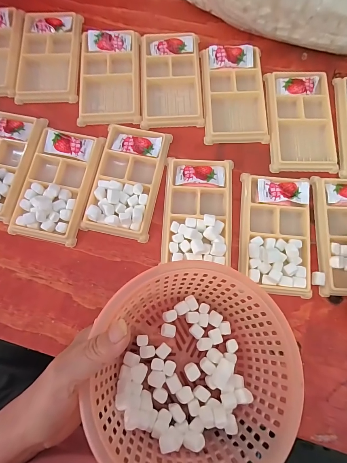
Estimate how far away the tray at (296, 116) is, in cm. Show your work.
Edges: (297, 71), (303, 172)
Actual span ≈ 12.5 cm
Span in the image = √((303 − 297)² + (172 − 71)²) = 101 px
Focal length ≈ 270 px
Depth = focal length × actual span ÷ span in the image = 270 × 12.5 ÷ 101 = 33.4 cm
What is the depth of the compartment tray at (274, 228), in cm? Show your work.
Edges: (260, 176), (260, 285)
Actual span ≈ 12.2 cm
Span in the image = 285 − 176 = 109 px
Depth = focal length × actual span ÷ span in the image = 270 × 12.2 ÷ 109 = 30.2 cm
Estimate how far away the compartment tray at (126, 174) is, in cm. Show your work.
Edges: (140, 129), (114, 236)
Actual span ≈ 12.8 cm
Span in the image = √((140 − 114)² + (236 − 129)²) = 110 px
Depth = focal length × actual span ÷ span in the image = 270 × 12.8 ÷ 110 = 31.4 cm
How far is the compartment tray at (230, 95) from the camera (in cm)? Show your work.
Edges: (231, 45), (236, 143)
Actual span ≈ 12.4 cm
Span in the image = √((236 − 231)² + (143 − 45)²) = 98 px
Depth = focal length × actual span ÷ span in the image = 270 × 12.4 ÷ 98 = 34.2 cm
